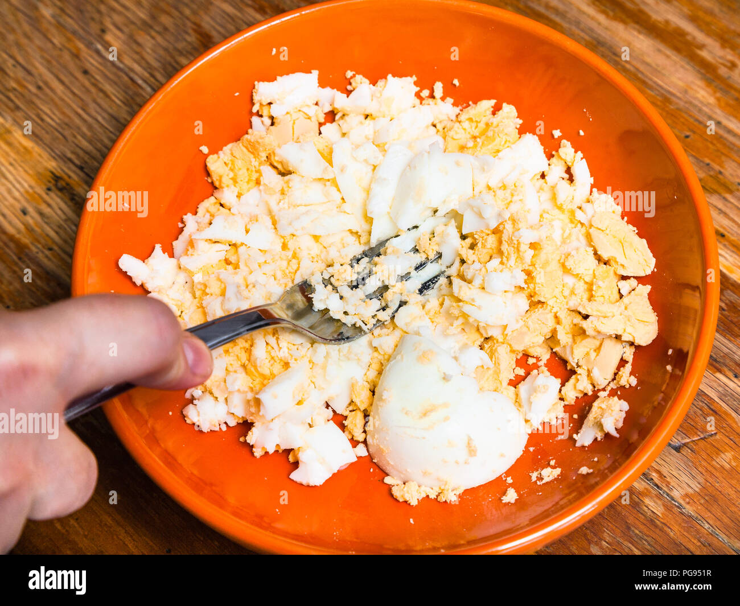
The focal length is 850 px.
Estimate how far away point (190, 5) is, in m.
0.308
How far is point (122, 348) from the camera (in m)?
0.187
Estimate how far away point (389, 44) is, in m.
0.281
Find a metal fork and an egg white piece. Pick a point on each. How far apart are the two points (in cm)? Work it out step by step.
Metal fork: at (274, 315), depth: about 24.8 cm
Egg white piece: at (439, 421), depth: about 24.7 cm
Gap across the image: about 5.7 cm
Depth gap = 24.8 - 24.7 = 0.1 cm
Straight-line distance = sqrt(gap across the image^2 + depth gap^2) = sqrt(5.7^2 + 0.1^2) = 5.7 cm
